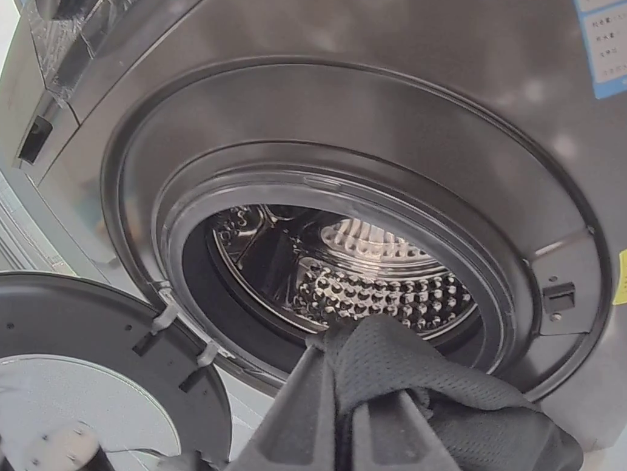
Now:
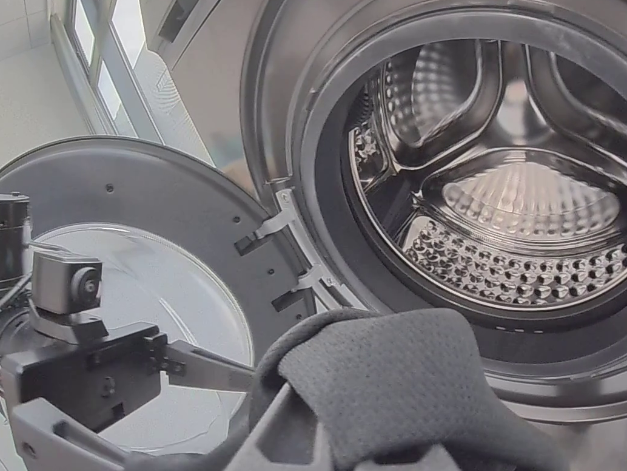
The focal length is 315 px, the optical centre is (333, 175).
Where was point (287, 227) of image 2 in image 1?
[176, 319]
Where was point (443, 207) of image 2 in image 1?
[323, 248]
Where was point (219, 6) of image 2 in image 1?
[68, 146]
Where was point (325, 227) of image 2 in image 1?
[207, 318]
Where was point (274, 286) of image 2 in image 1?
[177, 373]
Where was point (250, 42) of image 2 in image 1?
[102, 181]
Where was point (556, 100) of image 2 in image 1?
hidden
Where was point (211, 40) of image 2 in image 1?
[68, 171]
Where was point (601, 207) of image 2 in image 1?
hidden
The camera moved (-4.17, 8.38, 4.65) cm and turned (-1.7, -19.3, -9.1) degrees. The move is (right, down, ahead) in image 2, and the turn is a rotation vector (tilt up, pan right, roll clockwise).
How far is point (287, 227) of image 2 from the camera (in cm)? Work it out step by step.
Same point in image 1: (176, 319)
Lens distortion: too large to triangulate
Estimated depth ~ 35.4 cm
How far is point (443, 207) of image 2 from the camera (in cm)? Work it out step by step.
Same point in image 1: (323, 248)
Lens distortion: small
Corrected for the turn = (323, 248) rotated by (1.7, 19.3, 9.1) degrees = (420, 247)
Shift in y = 247 - 207 = 40 px
Pixels from centre = 247 - 175 = 72 px
Depth = (focal length * move down - pixels from centre * move ahead) / shift = (315 * 8.38 - 72 * 4.65) / 40 = (2639.7 - 334.8) / 40 = 2304.9 / 40 = 57.6 cm
